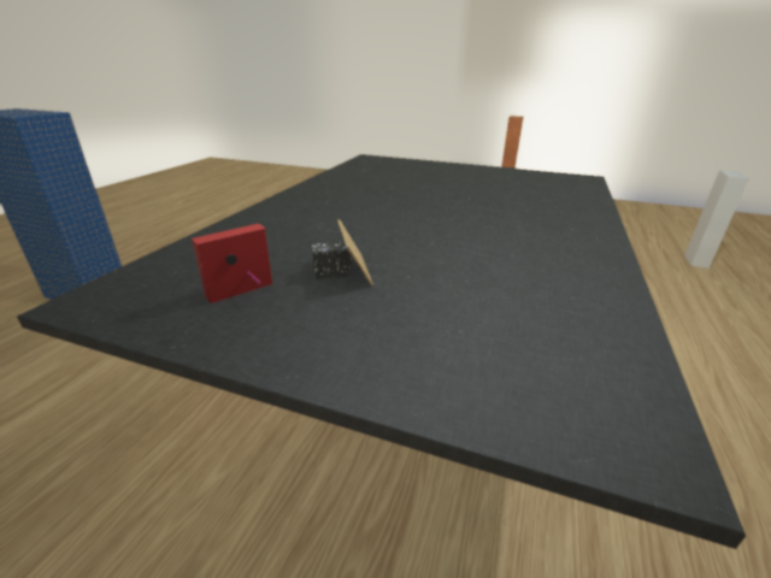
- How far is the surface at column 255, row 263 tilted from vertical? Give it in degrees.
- 0 degrees.
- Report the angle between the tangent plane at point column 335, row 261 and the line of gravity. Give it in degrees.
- 0 degrees.
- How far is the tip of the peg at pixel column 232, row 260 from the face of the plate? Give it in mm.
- 6 mm.
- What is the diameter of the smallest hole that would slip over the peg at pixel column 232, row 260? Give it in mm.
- 21 mm.
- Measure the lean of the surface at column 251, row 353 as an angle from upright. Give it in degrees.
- 90 degrees.
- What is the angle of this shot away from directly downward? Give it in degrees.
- 61 degrees.
